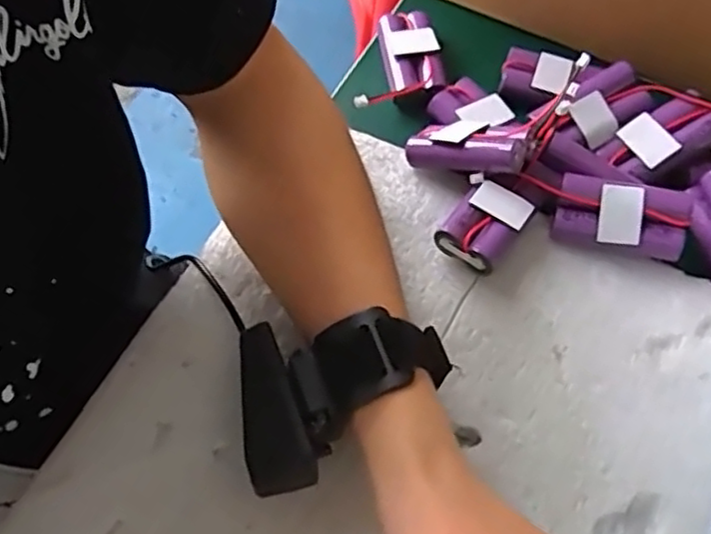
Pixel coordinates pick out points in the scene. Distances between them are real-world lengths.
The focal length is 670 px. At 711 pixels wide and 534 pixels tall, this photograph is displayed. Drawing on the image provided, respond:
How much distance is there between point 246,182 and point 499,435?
17.3 cm

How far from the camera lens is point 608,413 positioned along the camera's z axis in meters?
0.328

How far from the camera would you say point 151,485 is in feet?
0.998

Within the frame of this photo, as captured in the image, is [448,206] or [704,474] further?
[448,206]

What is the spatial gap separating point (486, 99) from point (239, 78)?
6.10 inches

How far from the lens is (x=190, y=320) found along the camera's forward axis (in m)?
0.340

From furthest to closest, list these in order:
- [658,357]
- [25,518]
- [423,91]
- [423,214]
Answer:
1. [423,91]
2. [423,214]
3. [658,357]
4. [25,518]

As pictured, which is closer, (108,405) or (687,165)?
(108,405)

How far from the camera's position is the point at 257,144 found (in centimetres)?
32.3

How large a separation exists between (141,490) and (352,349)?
0.387 feet

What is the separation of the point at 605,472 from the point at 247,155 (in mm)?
226

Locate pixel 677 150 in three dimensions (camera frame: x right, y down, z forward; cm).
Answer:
(18.0, -6.5, 37.8)

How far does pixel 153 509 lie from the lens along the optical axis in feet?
0.981

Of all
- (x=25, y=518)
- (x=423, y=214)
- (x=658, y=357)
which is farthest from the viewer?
(x=423, y=214)

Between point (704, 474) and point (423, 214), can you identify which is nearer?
point (704, 474)

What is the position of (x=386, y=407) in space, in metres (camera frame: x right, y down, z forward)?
(0.012, 0.054, 0.262)

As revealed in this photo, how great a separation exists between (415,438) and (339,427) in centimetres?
4.5

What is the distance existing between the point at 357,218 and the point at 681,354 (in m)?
0.178

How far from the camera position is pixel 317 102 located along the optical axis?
0.335m

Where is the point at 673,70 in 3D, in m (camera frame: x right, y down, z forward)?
(0.198, -0.122, 0.421)

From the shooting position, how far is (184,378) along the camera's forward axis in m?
0.325

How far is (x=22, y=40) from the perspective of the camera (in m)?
0.260

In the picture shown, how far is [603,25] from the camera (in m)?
0.420
